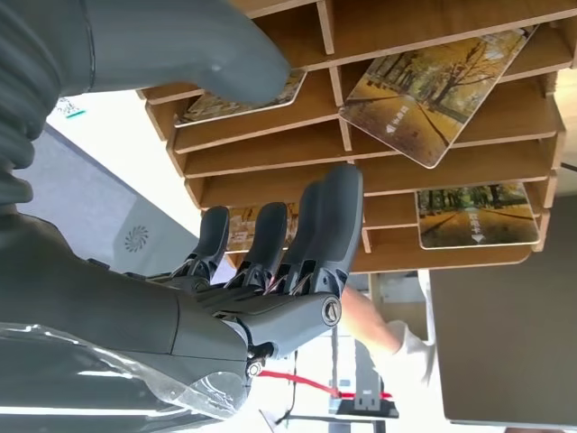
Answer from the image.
Prompt: What's the z-distance of pixel (303,32) from the camera? I need it in inches. Roughly is fine. Don't use digits.
Response: eight inches

Prompt: which is deeper pixel (370,402) or pixel (494,236)
Response: pixel (370,402)

Prompt: Find the distance between pixel (457,331) and the camera. I need it in inches. Roughly is fine. Don't use digits.
Response: thirteen inches

Prompt: what's the real distance pixel (468,388) to pixel (303,32)
I need it in inches. Roughly is fine. Don't use digits.
Response: eleven inches

Prompt: please estimate depth for pixel (293,55)
I need it in inches. Roughly is fine. Don't use digits.
Response: seven inches

Prompt: Does pixel (495,277) appear deeper in the image than pixel (468,388)?
Response: yes

